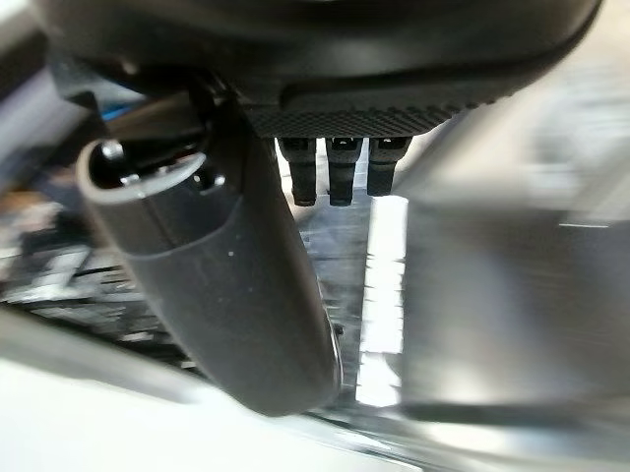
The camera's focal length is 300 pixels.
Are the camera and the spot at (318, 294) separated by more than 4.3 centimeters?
Yes
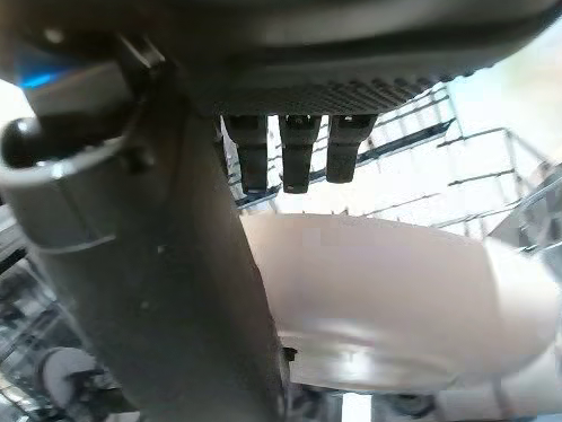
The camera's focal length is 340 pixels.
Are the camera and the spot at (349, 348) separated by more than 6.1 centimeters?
Yes
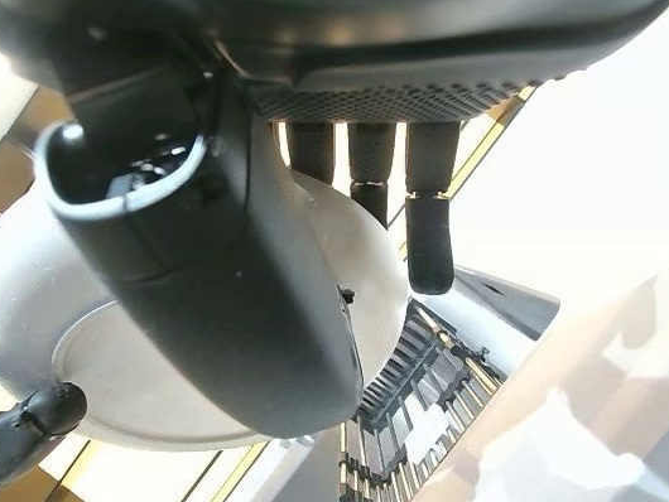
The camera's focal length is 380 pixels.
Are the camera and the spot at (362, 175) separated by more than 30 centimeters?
No
